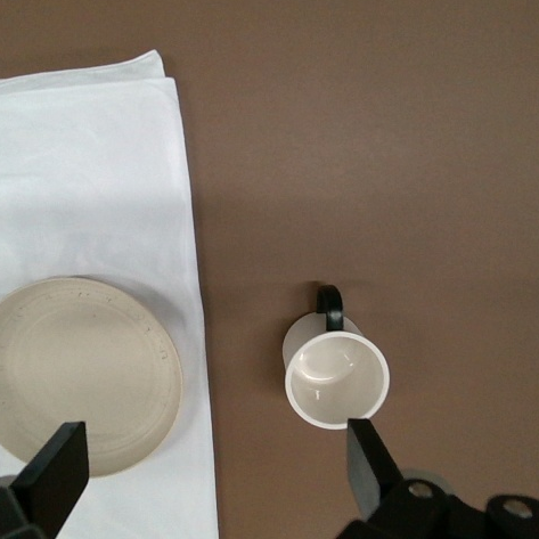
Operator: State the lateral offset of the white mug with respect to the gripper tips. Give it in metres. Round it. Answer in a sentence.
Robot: The sideways correction needed to align the end effector with the white mug is 0.11 m to the right.
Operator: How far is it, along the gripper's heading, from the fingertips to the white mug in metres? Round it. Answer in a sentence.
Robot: Ignoring sideways offset, the white mug is ahead of the fingertips along the gripper's axis by 0.31 m.
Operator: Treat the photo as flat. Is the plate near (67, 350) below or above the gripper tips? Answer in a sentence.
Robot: In the photo, the plate near (67, 350) is above the gripper tips.
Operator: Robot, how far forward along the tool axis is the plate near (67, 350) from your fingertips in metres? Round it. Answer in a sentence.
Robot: The axial distance from the jaws to the plate is 0.30 m.
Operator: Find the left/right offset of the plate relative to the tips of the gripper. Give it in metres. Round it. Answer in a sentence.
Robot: To line the gripper up with the plate, it needs to move 0.18 m to the left.
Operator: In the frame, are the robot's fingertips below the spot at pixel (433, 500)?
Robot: No.
